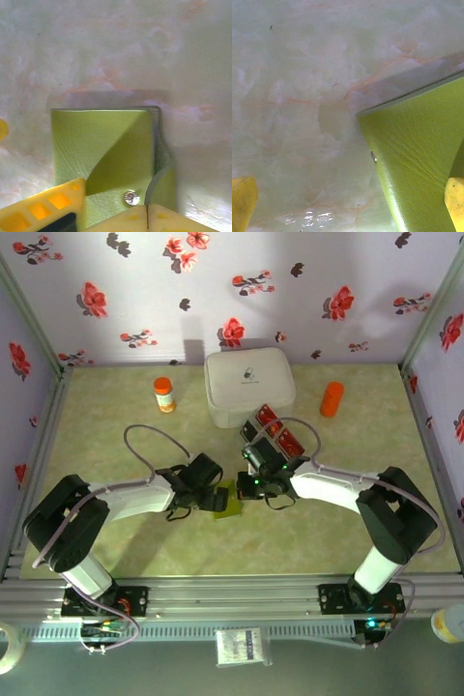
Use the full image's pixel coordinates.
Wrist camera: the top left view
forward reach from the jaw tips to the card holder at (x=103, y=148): 43 millimetres.
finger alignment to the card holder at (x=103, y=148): Left 26 millimetres and up 9 millimetres.
